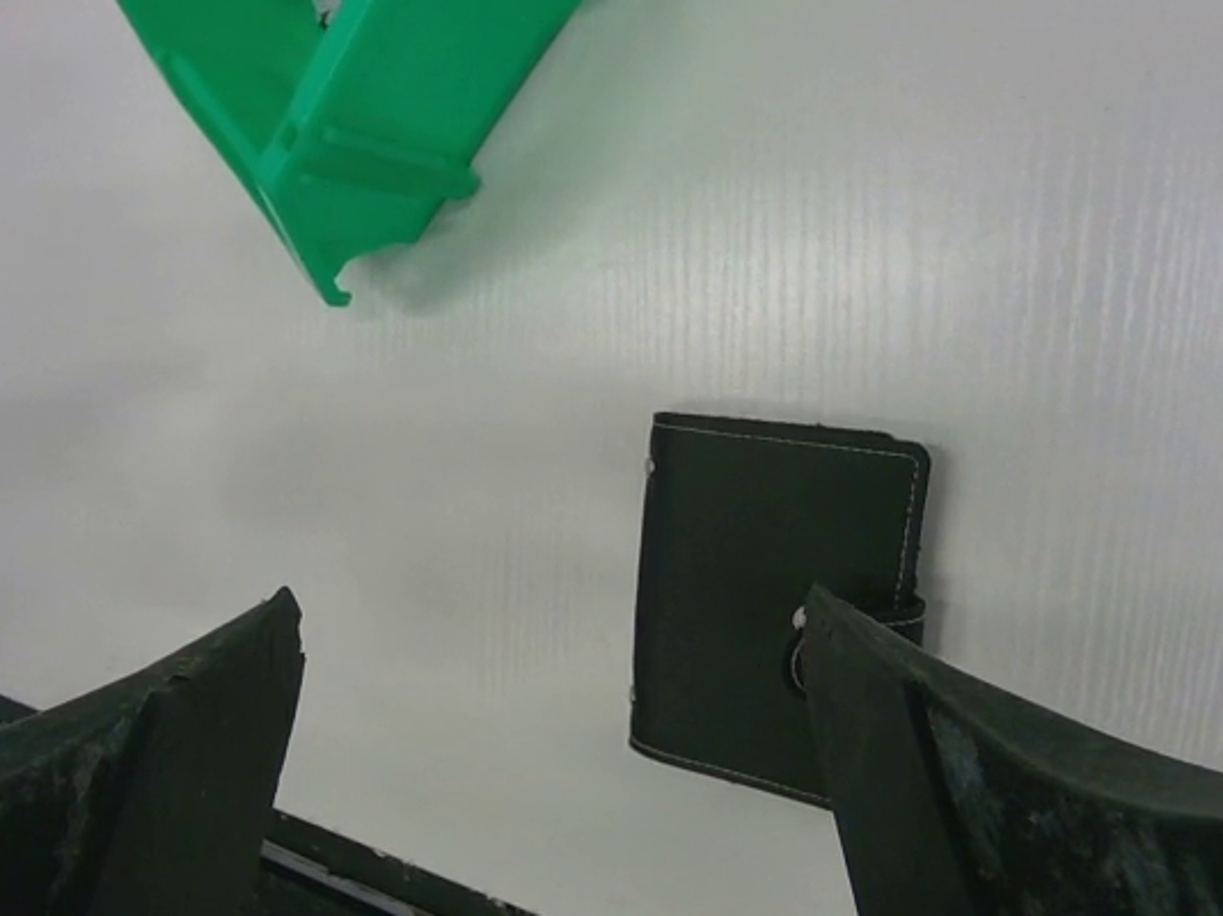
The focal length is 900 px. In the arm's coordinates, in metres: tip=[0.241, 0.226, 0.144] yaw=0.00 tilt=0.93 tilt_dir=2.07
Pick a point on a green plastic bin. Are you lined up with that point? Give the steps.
Green plastic bin: pixel (353, 127)
Where the gripper would land if lowered straight down: (791, 542)
Offset right in the picture ≈ -0.106 m
Offset up in the picture ≈ 0.115 m
Picture right, in the arm's axes = (cos(yaw), sin(yaw)) = (cos(0.00), sin(0.00)) = (1.000, 0.000)
Picture up, in the arm's axes = (-sin(yaw), cos(yaw)) = (0.000, 1.000)
Move = offset right * picture right + offset up * picture up = -0.106 * (1.000, 0.000) + 0.115 * (0.000, 1.000) = (-0.106, 0.115) m
New position = tip + move = (0.241, 0.226) + (-0.106, 0.115) = (0.135, 0.341) m
Length of the move = sqrt((-0.106)^2 + 0.115^2) = 0.156 m
Lined up (within 0.02 m)? 0.156 >= 0.02, so no
